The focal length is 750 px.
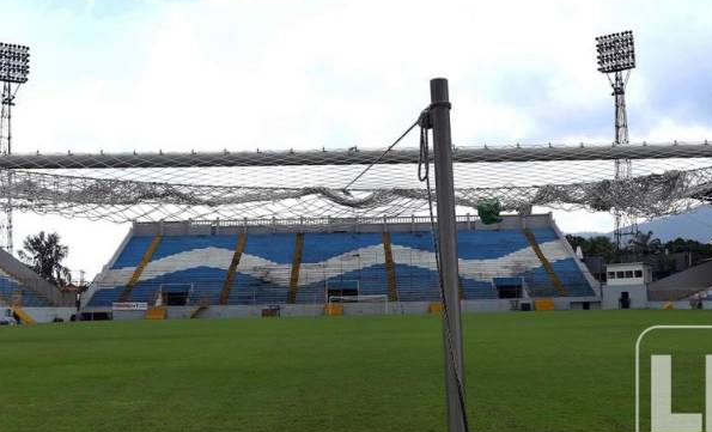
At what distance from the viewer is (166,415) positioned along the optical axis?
8.66 metres

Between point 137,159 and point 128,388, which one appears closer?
point 137,159

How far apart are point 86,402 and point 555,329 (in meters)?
18.7

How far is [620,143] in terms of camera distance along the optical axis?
18.8ft

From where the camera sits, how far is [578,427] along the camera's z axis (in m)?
7.20

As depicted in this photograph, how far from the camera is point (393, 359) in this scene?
1507 cm

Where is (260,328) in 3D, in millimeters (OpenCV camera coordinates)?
(-4043, 4769, 31827)

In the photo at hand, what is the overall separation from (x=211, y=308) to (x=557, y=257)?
89.5ft

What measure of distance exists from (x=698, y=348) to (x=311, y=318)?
30.4m

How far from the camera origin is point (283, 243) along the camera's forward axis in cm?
6241

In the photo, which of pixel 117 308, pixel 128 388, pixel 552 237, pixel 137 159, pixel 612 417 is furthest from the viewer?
pixel 552 237

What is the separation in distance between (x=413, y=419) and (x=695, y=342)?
40.0ft

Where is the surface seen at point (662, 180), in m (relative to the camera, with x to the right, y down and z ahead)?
(2.68, -0.31, 6.47)

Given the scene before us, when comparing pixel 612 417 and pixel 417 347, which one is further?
pixel 417 347

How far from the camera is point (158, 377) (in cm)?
1295

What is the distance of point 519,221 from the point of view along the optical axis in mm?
62905

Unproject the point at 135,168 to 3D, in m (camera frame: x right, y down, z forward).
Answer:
(-1.70, -0.37, 5.84)

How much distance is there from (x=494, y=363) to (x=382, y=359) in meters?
2.39

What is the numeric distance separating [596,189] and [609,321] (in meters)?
26.8

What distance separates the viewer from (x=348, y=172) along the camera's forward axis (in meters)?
5.93

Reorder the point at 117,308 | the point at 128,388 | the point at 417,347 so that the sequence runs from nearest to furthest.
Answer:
the point at 128,388 → the point at 417,347 → the point at 117,308

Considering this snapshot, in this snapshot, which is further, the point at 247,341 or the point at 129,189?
the point at 247,341

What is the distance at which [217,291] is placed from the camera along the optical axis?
183ft
